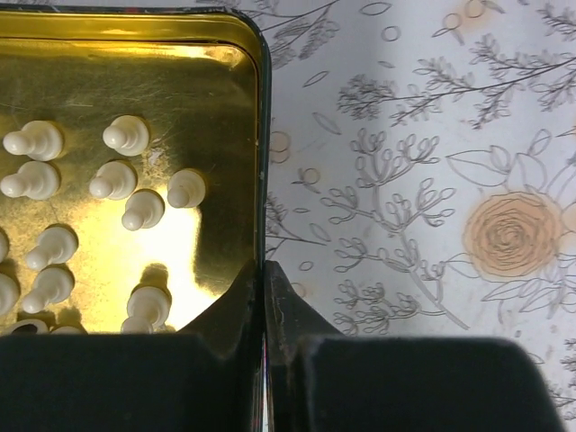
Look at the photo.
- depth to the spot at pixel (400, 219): 17.2 centimetres
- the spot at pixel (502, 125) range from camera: 16.1 centimetres
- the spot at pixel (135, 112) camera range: 14.5 centimetres
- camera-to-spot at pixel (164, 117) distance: 14.6 centimetres
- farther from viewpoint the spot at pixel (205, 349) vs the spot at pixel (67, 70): the spot at pixel (67, 70)
